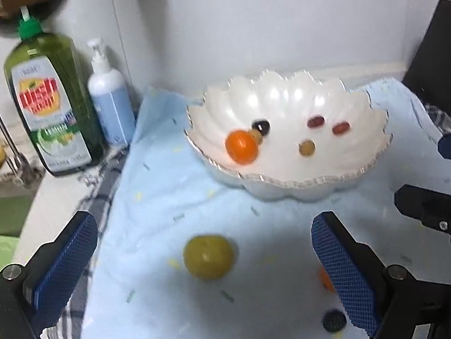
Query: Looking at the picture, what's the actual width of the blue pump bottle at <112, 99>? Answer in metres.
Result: roughly 0.058 m
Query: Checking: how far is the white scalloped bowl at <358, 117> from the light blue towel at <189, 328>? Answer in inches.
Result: Somewhere around 14.3 in.
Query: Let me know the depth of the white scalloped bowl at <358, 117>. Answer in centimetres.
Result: It's 38.3 cm away.
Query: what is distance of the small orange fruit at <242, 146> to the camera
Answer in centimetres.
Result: The camera is 35.9 cm from the small orange fruit at <242, 146>.
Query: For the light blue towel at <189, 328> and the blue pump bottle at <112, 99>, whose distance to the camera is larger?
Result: The blue pump bottle is the more distant one.
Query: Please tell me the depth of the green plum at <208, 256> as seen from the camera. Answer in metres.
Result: 0.234 m from the camera.
